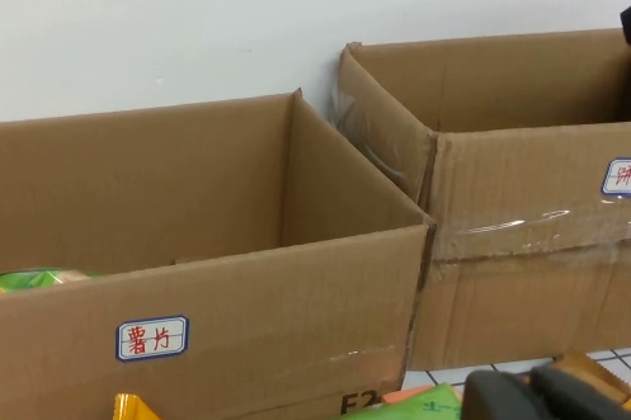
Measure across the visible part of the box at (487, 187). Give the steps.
Real size: about 25.2 cm
Endpoints: (479, 38), (498, 360)
Apparent size = sqrt((498 - 479)^2 + (360 - 38)^2) = 323 px
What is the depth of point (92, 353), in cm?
39.5
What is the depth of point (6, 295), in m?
0.37
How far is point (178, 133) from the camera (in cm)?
57.8
